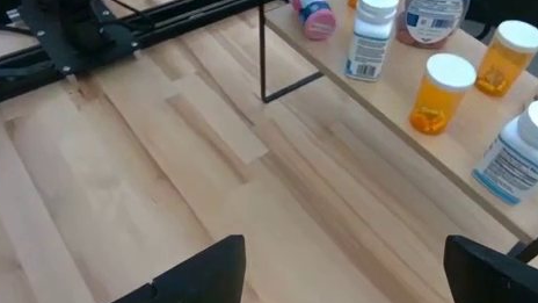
[request] Would you agree or disagree with calling it a mistake to say the white bottle at (529, 148) is left of the gripper from the camera's view?
[reply] agree
[request] In pixel coordinates, is x of the white bottle at (529, 148) minus x of the pink bottle at (312, 8) positive or negative?
[reply] positive
